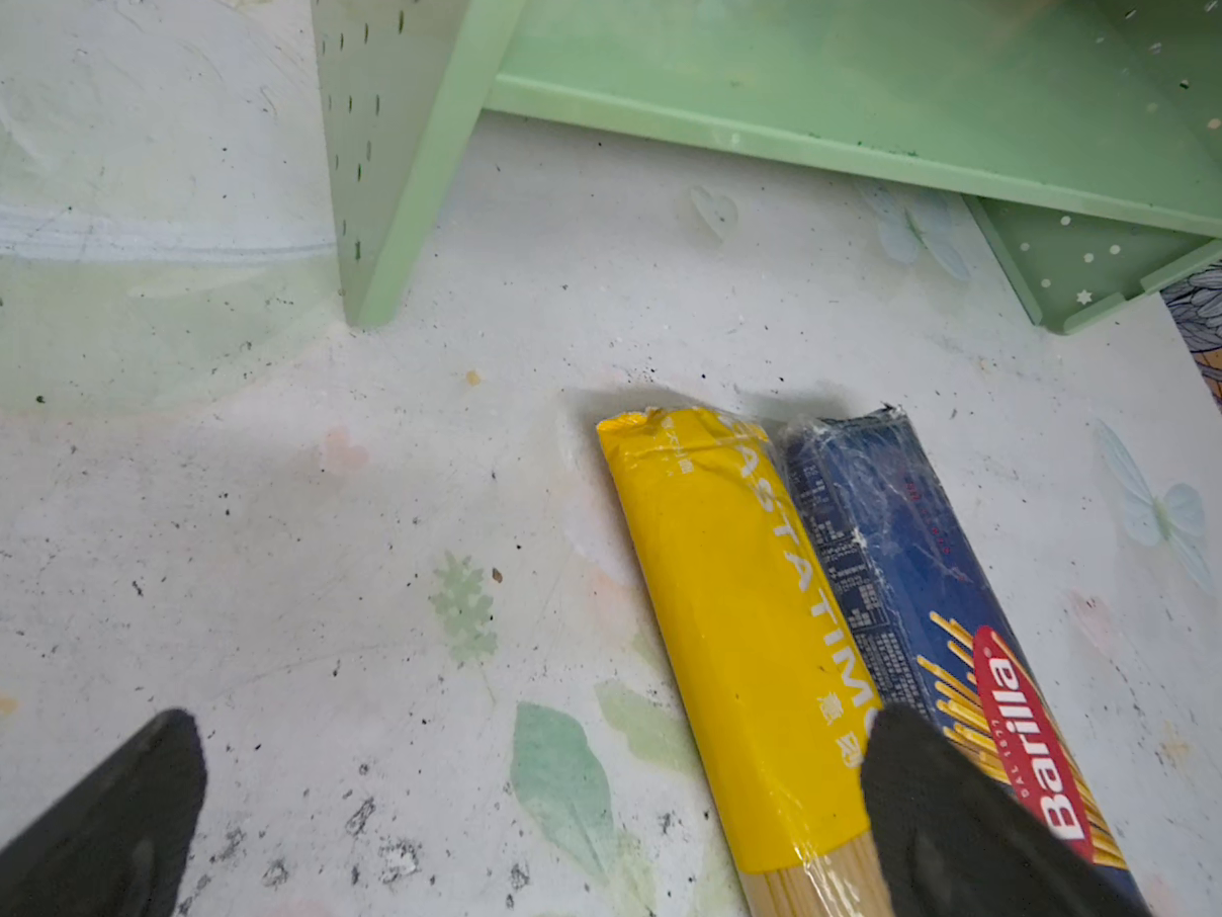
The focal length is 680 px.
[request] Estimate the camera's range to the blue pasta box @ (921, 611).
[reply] 272 mm
